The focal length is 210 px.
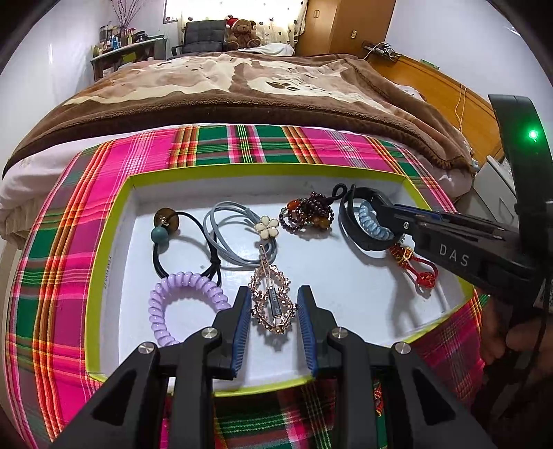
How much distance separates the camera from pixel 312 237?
166 mm

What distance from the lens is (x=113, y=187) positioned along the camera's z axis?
0.17 metres

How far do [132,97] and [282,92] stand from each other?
1.577 feet

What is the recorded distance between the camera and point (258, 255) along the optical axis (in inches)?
5.87

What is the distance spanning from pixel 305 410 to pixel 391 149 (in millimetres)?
369

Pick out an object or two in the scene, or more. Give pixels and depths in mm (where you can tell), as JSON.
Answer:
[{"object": "white tray", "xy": [346, 276], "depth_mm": 151}, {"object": "purple coil tie", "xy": [180, 297]}, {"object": "rose-gold hair clip", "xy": [272, 300], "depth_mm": 125}]

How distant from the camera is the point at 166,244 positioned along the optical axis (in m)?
0.14

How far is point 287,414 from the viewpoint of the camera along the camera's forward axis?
0.301 feet

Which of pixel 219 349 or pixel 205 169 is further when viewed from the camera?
pixel 205 169

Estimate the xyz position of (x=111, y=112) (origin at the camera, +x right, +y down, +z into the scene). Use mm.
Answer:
(-341, -264, 290)

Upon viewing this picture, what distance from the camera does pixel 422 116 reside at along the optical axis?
63.0 cm

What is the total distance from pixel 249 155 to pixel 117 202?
147 mm

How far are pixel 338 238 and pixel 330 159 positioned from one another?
4.82 inches

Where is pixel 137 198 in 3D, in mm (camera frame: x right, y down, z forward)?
(-114, -33, 150)

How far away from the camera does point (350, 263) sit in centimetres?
15.8

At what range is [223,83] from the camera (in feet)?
1.82

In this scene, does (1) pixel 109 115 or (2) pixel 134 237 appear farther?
(1) pixel 109 115

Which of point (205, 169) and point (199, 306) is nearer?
point (199, 306)
